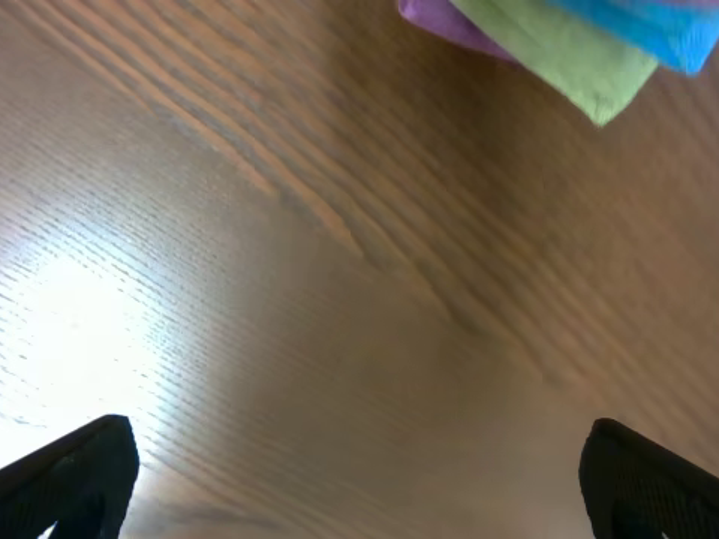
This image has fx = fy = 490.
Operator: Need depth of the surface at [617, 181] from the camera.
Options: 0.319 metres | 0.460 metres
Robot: 0.319 metres
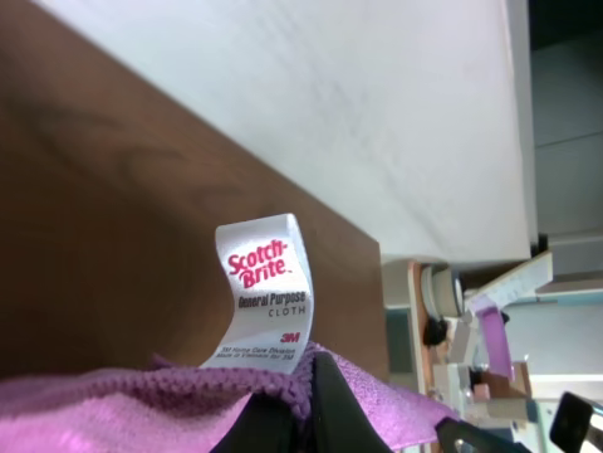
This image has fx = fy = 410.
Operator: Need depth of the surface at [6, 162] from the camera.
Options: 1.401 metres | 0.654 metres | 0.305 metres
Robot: 0.305 metres
